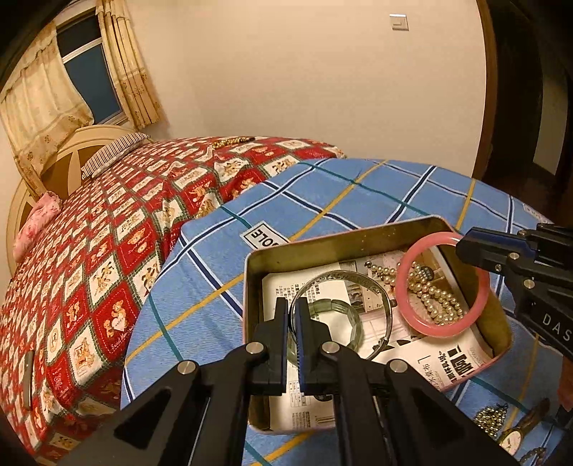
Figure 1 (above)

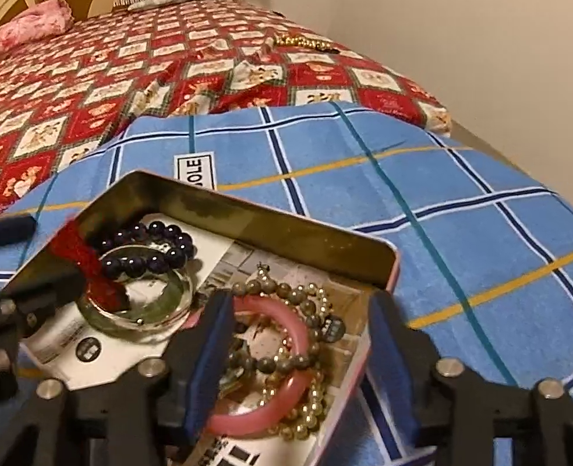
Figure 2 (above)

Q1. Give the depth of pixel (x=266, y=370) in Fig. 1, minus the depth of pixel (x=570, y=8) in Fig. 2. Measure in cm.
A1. -58.4

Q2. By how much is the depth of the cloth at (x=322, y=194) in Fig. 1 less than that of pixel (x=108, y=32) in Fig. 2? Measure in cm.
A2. 76.5

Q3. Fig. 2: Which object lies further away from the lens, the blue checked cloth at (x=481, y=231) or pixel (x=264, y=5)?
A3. pixel (x=264, y=5)

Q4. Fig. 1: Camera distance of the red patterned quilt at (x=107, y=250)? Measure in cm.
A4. 32.4

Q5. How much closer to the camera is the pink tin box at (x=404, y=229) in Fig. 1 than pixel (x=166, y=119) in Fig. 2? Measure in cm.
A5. 15.7

